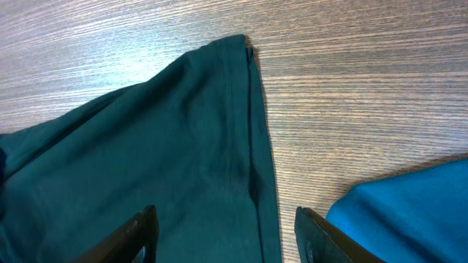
[request] If the frame stays fixed, which way must the picture move to put the blue fabric near 400,212 in the centre, left or right?
[reply] left
[request] Were the photo reflected across its horizontal midline, where would the blue fabric near 400,212 end up, right or left?
[reply] right
